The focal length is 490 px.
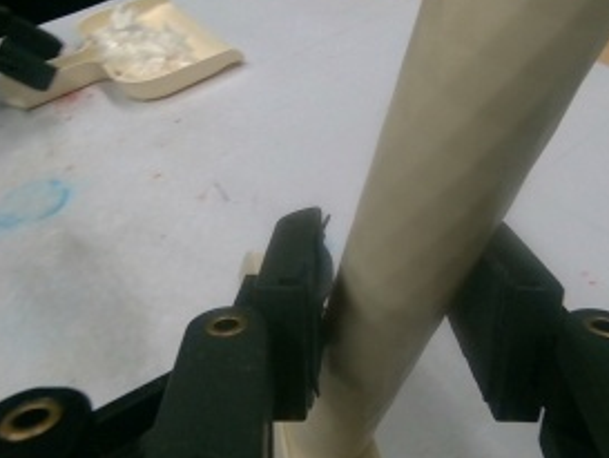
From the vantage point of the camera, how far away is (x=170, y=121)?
386mm

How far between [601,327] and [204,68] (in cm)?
39.5

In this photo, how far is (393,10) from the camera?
46.1 cm

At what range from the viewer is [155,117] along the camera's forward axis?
1.293ft

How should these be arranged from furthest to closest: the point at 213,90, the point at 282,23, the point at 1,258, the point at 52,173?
the point at 282,23, the point at 213,90, the point at 52,173, the point at 1,258

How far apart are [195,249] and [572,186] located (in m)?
0.23

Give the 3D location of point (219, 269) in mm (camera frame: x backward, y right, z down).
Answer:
(-277, -47, 23)

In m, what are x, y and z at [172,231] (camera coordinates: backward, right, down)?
(-0.303, -0.079, 0.001)

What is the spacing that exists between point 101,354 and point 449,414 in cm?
17.2

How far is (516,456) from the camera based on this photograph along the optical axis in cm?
18.3

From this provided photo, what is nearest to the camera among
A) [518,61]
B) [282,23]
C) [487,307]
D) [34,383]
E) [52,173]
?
[518,61]

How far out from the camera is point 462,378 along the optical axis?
20.8cm

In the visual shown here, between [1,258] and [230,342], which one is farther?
[1,258]

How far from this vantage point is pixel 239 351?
0.213 feet

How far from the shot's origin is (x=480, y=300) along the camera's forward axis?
0.08m

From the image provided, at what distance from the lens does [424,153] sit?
68 mm

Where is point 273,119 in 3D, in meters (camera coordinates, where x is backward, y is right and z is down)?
(-0.367, -0.022, -0.082)

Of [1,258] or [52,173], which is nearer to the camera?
[1,258]

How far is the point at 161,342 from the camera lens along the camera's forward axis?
0.25m

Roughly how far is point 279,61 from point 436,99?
38.4 cm

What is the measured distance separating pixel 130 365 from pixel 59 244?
0.11 meters

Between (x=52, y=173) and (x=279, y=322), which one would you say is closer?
(x=279, y=322)

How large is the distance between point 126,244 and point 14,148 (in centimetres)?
16.3
